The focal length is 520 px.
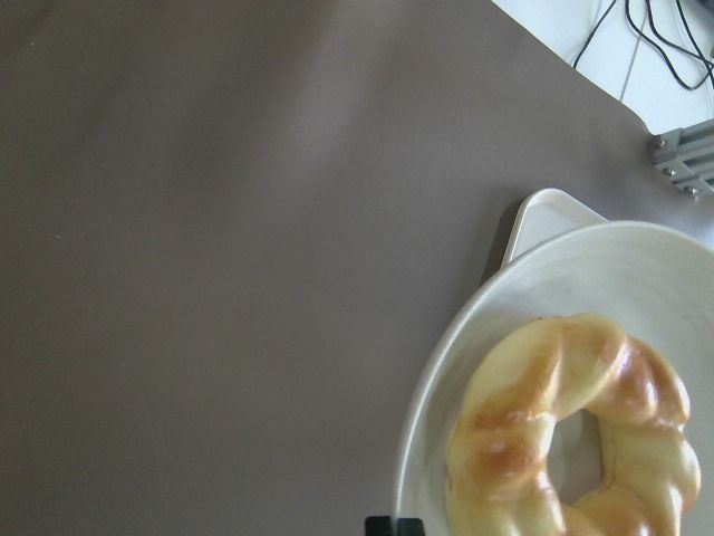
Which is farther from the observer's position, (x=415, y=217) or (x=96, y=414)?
(x=415, y=217)

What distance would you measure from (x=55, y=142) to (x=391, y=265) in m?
0.216

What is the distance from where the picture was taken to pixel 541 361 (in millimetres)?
174

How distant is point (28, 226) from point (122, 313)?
66mm

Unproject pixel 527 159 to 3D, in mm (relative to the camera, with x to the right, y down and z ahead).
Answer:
(137, -91, 420)

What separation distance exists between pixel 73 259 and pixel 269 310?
0.371 feet

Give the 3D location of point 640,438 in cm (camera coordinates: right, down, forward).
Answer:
(10.7, 6.3, 19.6)

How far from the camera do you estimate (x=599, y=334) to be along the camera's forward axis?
18.1 cm

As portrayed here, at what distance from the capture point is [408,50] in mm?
383

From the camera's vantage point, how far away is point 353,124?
1.180 feet

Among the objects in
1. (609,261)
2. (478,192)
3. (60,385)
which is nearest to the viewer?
(609,261)

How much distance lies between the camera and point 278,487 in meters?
0.318

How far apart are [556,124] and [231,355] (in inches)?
12.72

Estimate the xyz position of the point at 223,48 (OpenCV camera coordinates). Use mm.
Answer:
(-85, -140, 328)

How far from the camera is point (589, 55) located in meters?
0.619

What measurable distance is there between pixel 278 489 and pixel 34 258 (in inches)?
7.55

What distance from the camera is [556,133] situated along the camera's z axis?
43.5cm

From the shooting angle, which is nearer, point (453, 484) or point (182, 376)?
point (453, 484)

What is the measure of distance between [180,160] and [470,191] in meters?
0.210

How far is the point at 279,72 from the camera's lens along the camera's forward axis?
341 millimetres

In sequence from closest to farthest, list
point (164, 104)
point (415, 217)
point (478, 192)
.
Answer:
point (164, 104) → point (415, 217) → point (478, 192)

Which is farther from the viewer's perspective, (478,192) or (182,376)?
(478,192)

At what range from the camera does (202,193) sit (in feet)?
1.032
